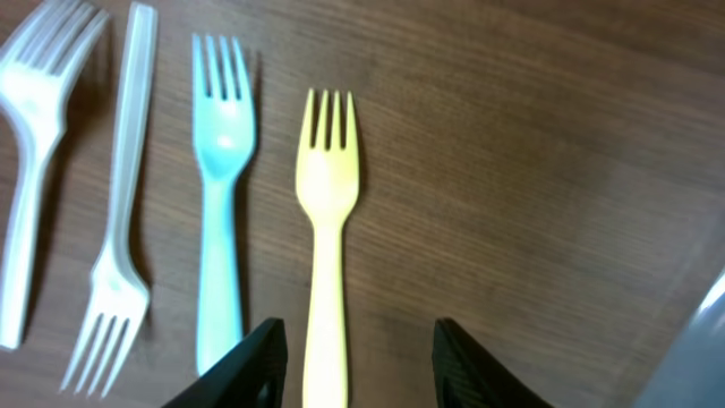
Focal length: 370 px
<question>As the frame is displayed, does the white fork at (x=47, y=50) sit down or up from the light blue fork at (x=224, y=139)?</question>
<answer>Up</answer>
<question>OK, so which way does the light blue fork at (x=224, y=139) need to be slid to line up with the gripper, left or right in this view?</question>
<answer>Right</answer>
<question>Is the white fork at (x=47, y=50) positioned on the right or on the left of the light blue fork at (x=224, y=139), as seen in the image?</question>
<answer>Left</answer>
